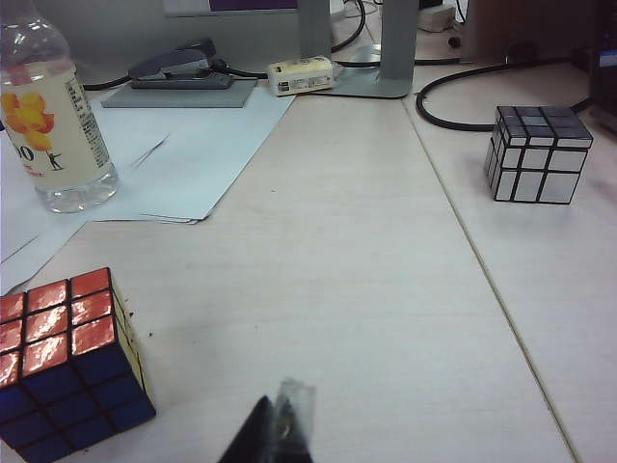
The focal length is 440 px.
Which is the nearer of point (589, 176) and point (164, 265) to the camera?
point (164, 265)

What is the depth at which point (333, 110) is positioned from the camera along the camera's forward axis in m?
0.51

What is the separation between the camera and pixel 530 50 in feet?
1.99

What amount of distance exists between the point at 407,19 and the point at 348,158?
22.6 cm

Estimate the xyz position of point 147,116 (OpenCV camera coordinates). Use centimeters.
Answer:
(-19.9, -13.5, 52.3)

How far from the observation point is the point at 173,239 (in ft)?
1.09

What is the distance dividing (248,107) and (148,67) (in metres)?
0.16

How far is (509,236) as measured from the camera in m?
0.32

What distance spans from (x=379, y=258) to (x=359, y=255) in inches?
0.56

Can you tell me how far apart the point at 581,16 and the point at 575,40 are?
0.03 meters

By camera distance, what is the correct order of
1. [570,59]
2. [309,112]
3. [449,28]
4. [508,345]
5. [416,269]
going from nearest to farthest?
1. [508,345]
2. [416,269]
3. [309,112]
4. [570,59]
5. [449,28]

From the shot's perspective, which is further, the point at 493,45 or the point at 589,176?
the point at 493,45

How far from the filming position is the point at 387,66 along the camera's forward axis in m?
0.57

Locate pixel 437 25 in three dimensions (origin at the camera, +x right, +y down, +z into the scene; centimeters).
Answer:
(21.1, -35.0, 75.5)

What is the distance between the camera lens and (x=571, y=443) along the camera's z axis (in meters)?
0.20

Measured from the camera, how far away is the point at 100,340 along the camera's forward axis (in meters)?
0.18

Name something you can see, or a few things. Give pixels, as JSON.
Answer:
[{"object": "silver mirror cube", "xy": [539, 152]}]

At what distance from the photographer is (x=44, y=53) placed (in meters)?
0.30
